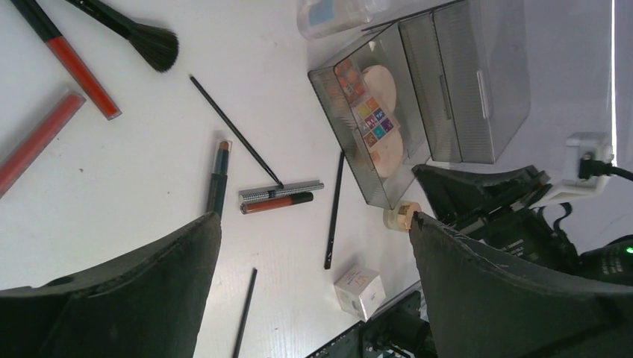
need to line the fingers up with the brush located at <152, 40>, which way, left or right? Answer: left
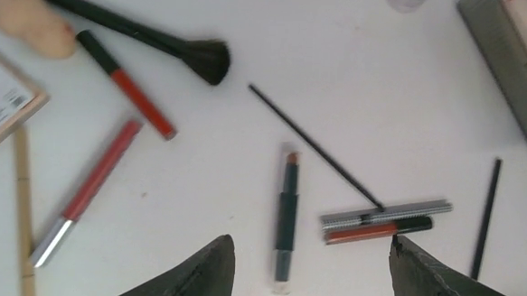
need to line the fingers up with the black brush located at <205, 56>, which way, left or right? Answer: left
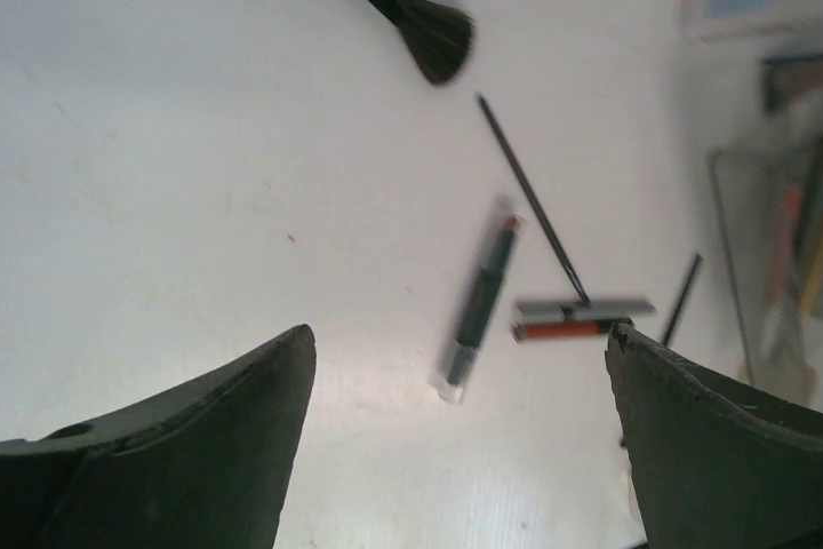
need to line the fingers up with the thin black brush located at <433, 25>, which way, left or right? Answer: left
